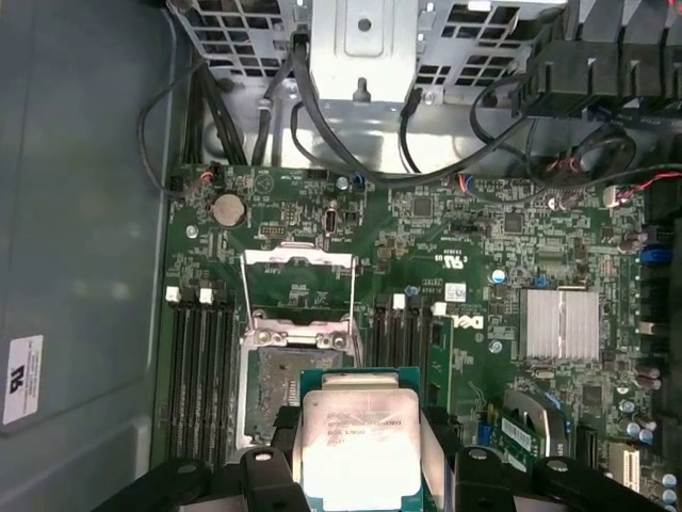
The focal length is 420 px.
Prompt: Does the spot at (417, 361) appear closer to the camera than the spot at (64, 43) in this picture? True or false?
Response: false

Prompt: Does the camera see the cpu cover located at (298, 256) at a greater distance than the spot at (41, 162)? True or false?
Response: true

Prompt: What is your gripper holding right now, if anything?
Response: A CPU

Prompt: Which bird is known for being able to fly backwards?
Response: The hummingbird

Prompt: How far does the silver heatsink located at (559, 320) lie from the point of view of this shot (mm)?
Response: 252

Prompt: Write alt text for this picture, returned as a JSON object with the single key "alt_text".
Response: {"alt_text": "Robot gripper holding a processor above the open socket of a green motherboard inside a computer case"}

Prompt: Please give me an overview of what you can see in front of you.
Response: I'm looking down into an open computer chassis with a green motherboard, which has black memory slots, a silver heatsink, a coin battery and an open processor socket. Black cables run across the top beneath a perforated metal frame, and there is a flat grey panel on the left. My black gripper is in the foreground at the bottom.

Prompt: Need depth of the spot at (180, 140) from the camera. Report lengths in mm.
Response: 284

